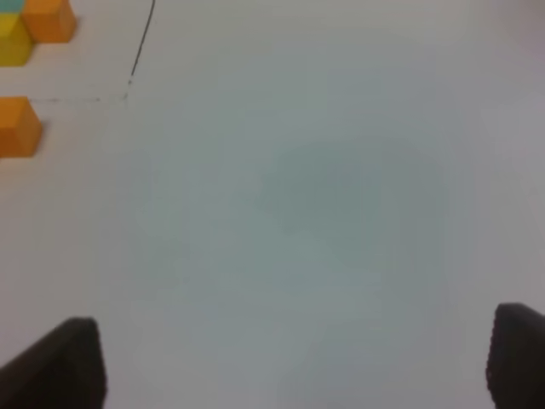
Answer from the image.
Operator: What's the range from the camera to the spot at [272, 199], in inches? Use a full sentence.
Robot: The estimated depth of the spot at [272, 199] from the camera is 14.7 in.
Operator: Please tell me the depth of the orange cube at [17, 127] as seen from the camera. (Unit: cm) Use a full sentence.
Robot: In camera coordinates, the orange cube at [17, 127] has a depth of 38.1 cm.
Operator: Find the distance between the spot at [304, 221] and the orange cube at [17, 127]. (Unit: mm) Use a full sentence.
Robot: The actual distance between the spot at [304, 221] and the orange cube at [17, 127] is close to 219 mm.
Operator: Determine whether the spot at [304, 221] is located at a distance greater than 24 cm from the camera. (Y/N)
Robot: Y
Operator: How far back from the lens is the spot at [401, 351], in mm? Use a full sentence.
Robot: The spot at [401, 351] is at a depth of 306 mm.
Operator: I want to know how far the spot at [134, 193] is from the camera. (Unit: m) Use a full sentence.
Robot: Looking through the camera, the spot at [134, 193] is about 0.375 m away.
